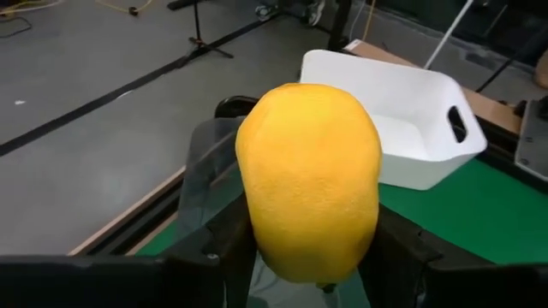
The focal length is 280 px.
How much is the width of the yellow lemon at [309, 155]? To fit around the yellow lemon at [309, 155], the fingers should spread 3.8 centimetres.
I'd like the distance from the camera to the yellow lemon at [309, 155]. Measured from the camera, the yellow lemon at [309, 155] is 7.3 centimetres away.
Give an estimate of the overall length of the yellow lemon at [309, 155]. Based on the photo, the length of the yellow lemon at [309, 155] is estimated at 6.1 centimetres.
